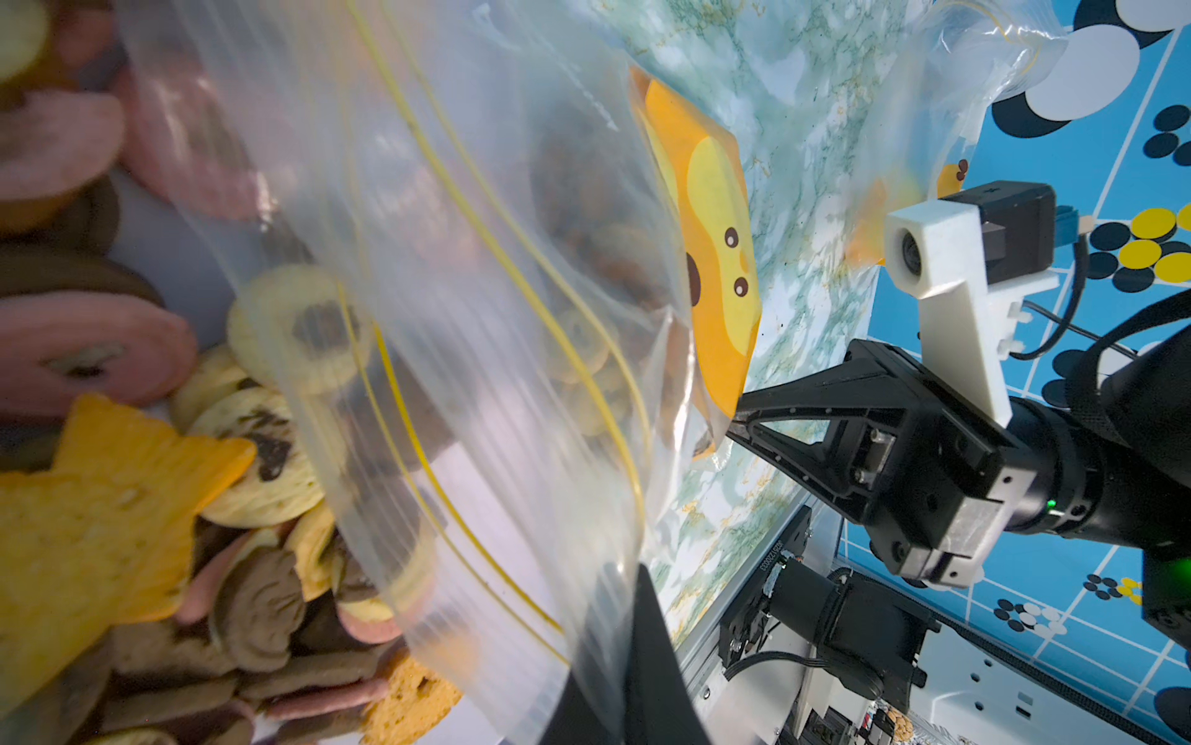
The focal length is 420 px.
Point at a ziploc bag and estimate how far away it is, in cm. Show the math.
Pixel: (982, 48)
Edge pixels: (884, 82), (974, 148)
Apparent size = √((974 - 884)² + (148 - 82)²) = 112 px
Real size ≈ 9.1 cm
Depth = focal length · real size / apparent size = 420 · 9.1 / 112 = 34.1 cm
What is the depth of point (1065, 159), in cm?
45.4
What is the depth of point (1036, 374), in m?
0.51
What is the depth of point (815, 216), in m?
0.35
